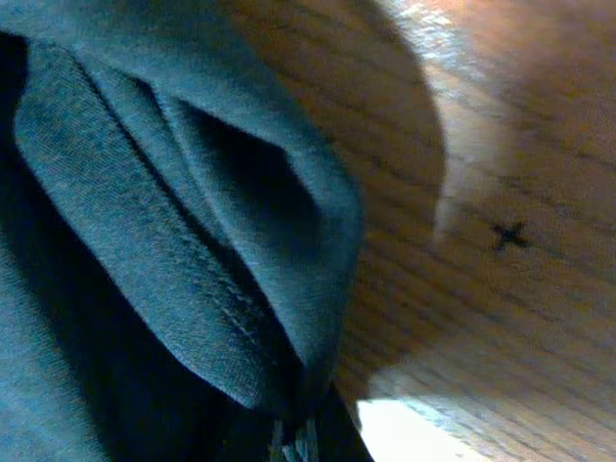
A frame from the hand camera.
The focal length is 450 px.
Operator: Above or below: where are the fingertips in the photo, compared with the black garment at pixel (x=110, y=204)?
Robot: below
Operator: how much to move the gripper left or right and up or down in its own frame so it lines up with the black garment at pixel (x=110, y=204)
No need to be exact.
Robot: left by 0.04m, up by 0.04m
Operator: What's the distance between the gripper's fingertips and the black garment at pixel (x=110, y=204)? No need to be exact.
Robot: 0.06m
